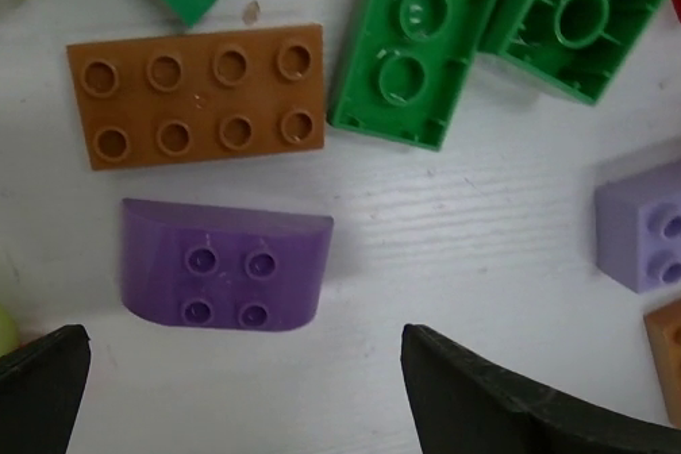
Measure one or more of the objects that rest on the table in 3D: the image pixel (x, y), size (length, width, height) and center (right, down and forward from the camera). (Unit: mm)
1. purple toy brick: [212, 266]; [59, 32, 23]; [-33, 11, 151] mm

